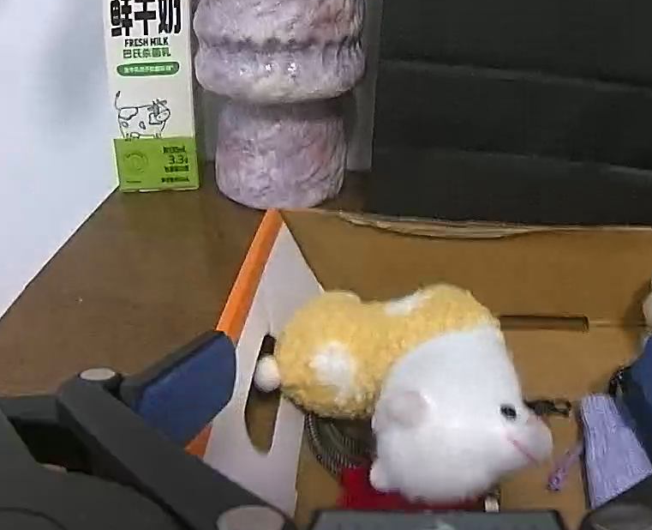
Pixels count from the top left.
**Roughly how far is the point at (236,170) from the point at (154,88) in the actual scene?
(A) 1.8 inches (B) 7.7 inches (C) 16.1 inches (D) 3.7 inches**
D

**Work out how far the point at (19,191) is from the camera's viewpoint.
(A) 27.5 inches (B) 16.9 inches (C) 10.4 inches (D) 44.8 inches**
A

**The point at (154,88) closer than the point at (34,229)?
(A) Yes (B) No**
A

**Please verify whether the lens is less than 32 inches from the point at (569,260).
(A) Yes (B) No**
A

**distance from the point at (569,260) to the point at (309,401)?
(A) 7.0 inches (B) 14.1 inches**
A

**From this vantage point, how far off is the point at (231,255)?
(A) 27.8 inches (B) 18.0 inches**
B

